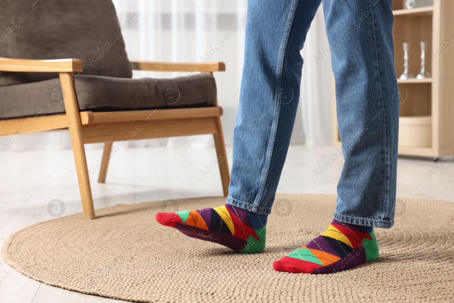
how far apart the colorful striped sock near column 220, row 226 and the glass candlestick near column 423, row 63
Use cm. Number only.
206.2

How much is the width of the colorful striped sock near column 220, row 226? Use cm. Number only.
10.1

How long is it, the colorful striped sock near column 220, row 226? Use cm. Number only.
27.4

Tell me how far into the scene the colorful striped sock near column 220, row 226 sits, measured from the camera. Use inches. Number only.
63.0

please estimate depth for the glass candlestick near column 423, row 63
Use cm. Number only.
328.1

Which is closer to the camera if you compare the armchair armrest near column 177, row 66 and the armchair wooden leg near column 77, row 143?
armchair wooden leg

